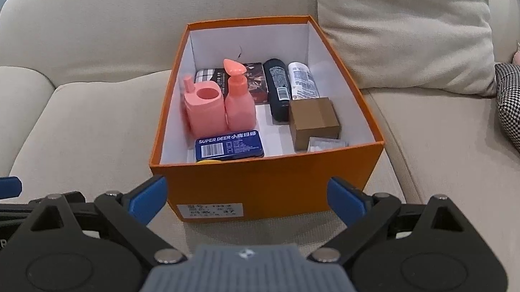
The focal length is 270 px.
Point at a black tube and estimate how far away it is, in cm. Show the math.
Position in the image: (277, 87)
Opposite edges: (268, 92), (289, 88)
Size in the image = sqrt((289 - 268)^2 + (92 - 88)^2) = 21 px
Actual size ≈ 3.2 cm
Distance = focal length * actual size / size in the image = 270 * 3.2 / 21 = 41.1 cm
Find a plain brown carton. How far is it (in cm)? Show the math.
Position in the image: (315, 118)
Opposite edges: (290, 127), (337, 117)
Size in the image = sqrt((337 - 290)^2 + (127 - 117)^2) = 48 px
Actual size ≈ 6.1 cm
Distance = focal length * actual size / size in the image = 270 * 6.1 / 48 = 34.3 cm
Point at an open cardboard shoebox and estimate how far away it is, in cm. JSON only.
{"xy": [273, 189], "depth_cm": 23.4}
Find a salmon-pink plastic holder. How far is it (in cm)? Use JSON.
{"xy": [206, 114], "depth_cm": 32.8}
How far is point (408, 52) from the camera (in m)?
0.39
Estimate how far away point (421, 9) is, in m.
0.38
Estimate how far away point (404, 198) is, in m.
0.30
